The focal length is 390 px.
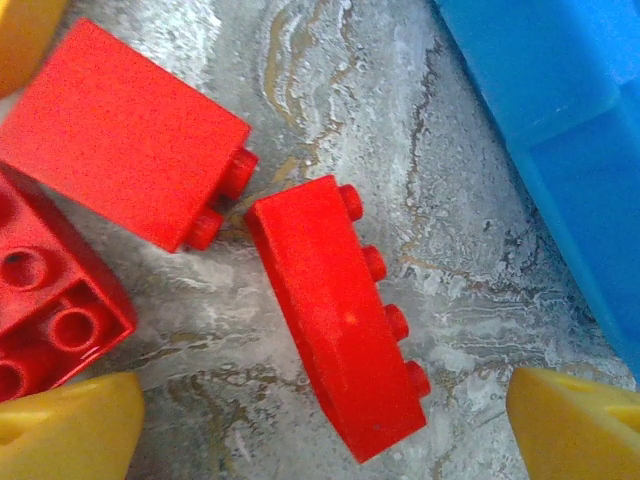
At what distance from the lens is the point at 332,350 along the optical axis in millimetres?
91

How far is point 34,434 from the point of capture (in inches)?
2.49

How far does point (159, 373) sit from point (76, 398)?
30mm

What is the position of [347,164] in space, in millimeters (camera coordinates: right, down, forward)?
(8, -24, 121)

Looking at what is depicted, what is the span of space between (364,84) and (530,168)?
5.6cm

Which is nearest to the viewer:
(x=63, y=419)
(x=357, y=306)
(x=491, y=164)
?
(x=63, y=419)

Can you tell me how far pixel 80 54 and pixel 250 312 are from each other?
73 millimetres

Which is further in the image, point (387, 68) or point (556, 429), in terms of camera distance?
point (387, 68)

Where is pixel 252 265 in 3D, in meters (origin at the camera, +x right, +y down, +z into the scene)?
(-0.020, 0.007, 0.113)

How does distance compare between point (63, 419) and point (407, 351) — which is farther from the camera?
point (407, 351)

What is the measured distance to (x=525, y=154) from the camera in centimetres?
10.7

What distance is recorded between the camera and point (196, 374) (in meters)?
0.108

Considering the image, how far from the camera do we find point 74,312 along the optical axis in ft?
0.265

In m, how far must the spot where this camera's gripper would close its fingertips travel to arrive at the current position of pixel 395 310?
0.027

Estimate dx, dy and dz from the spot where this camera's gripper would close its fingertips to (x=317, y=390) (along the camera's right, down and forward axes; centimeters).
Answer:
(-0.2, 0.6, 1.4)

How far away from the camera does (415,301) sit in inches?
4.97

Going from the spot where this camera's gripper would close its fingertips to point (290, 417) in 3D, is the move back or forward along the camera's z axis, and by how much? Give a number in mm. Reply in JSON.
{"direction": "forward", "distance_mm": 21}

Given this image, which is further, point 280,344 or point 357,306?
point 280,344

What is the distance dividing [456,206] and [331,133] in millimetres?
49

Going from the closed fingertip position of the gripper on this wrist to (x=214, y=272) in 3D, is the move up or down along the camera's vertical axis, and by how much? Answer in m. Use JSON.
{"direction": "up", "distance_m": 0.026}

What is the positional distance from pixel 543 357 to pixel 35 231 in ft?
0.519

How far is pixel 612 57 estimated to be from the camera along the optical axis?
0.251ft

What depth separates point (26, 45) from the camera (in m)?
0.088

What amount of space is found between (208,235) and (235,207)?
3.0 cm

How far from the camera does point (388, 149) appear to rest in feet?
0.410

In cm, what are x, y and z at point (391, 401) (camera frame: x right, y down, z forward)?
(1.7, 3.9, 9.4)

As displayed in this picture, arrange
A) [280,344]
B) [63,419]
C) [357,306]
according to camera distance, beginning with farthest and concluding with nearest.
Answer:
[280,344], [357,306], [63,419]
